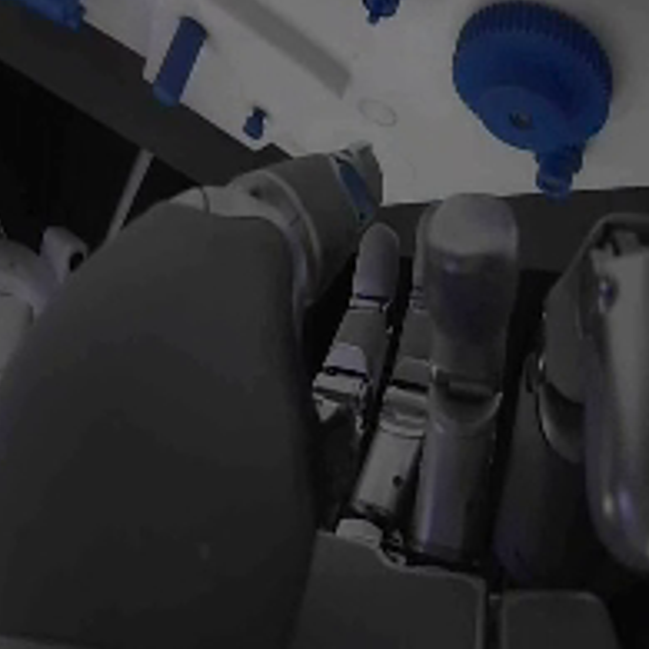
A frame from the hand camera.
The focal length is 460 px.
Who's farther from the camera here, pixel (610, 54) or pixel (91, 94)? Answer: pixel (91, 94)
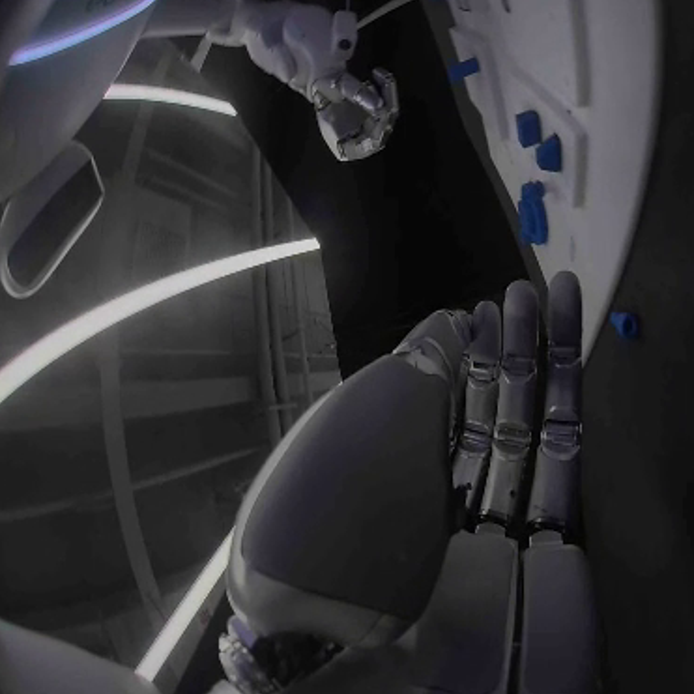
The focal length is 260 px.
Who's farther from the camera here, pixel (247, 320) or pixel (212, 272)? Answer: pixel (247, 320)
